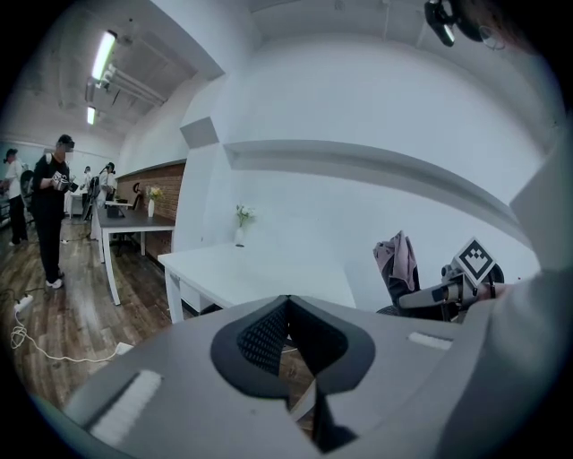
Say how far the point at <242, 147> is from the point at <168, 244>. Answer in m. Return JSON. -> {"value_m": 1.459}
1 metre: is the point at <266, 134> farther than that from the camera? Return JSON. -> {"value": false}
Find the distance between the point at <209, 286> and the camera. Answer in m. Return JSON. -> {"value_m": 0.367}
Find which of the point at <238, 264> and the point at <168, 244> lies farther from the camera. Return JSON. -> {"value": "point at <168, 244>"}
Find the distance between the point at <329, 279> and the point at <238, 264>. Answer in m. Return JSON. -> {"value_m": 0.434}
Say how far the point at <266, 134> is from the point at <209, 286>. Answer in m. Return JSON. -> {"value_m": 0.877}
